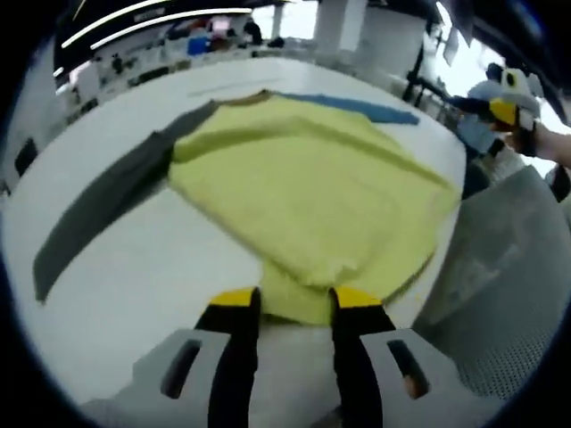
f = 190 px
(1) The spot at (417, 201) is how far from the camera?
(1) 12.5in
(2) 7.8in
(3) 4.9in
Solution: (2)
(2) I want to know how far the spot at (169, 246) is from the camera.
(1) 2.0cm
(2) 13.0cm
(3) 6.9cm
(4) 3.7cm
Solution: (2)
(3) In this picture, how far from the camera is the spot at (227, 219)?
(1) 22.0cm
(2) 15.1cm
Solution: (2)
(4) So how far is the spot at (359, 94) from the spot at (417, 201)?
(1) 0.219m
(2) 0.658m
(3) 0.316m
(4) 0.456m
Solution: (4)
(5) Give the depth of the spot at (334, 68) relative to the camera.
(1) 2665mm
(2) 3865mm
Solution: (1)
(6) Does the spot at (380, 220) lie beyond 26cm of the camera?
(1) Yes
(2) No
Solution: (2)
